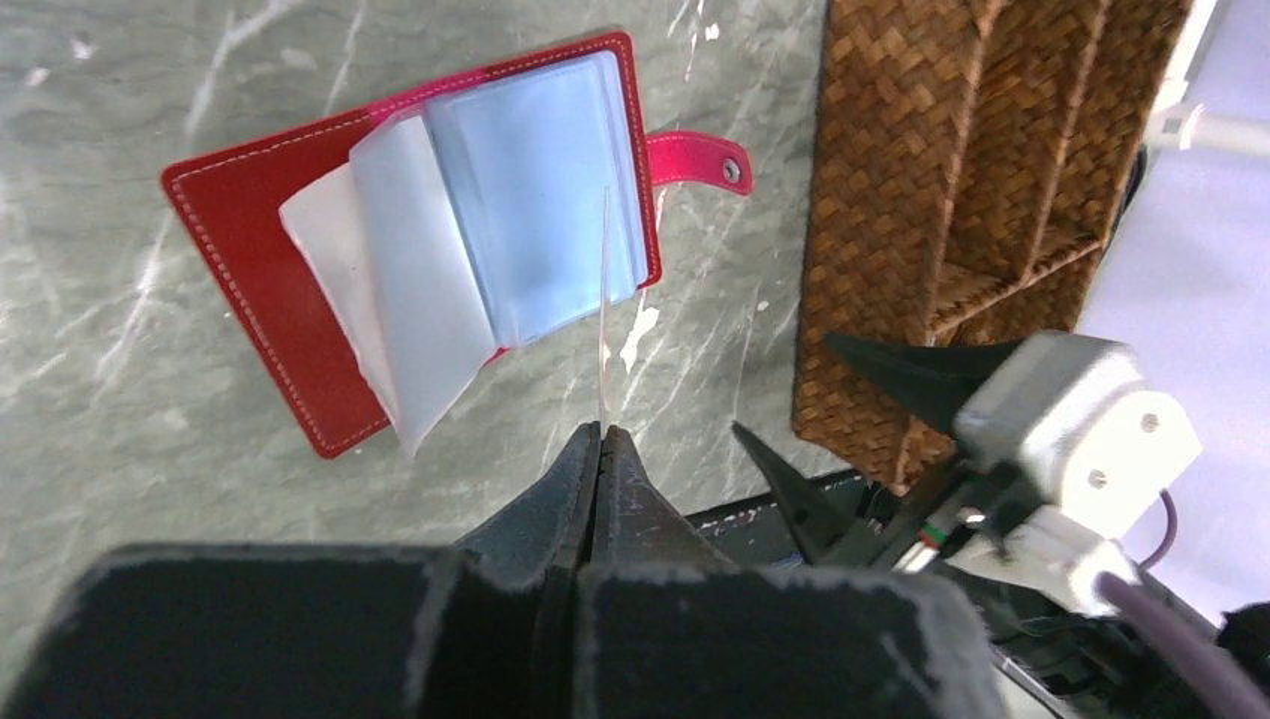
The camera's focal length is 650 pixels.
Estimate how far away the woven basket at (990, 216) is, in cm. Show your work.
Physical size: about 15.9 cm
Edges: (811, 225), (1101, 251)
Apparent size = sqrt((1101 - 811)^2 + (251 - 225)^2) = 291 px
Depth = focal length * physical size / apparent size = 650 * 15.9 / 291 = 35.5 cm
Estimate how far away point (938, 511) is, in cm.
20.9
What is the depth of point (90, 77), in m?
0.161
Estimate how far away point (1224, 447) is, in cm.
62.3
